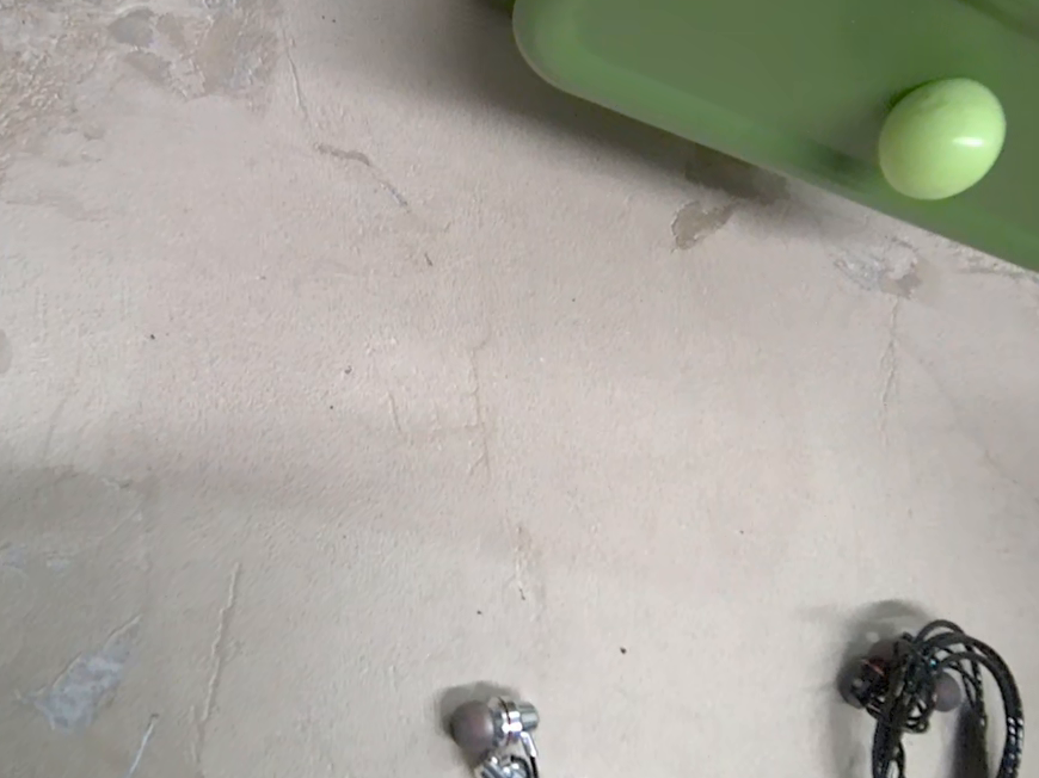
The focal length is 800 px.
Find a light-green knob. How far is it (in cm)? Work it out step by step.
Pixel: (939, 137)
Edge pixels: (916, 88), (967, 189)
Size in the image = sqrt((967 - 916)^2 + (189 - 88)^2) = 113 px
Actual size ≈ 2.3 cm
Distance = focal length * actual size / size in the image = 800 * 2.3 / 113 = 16.3 cm
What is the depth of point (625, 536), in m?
0.242
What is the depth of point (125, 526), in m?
0.197
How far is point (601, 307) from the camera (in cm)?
26.4
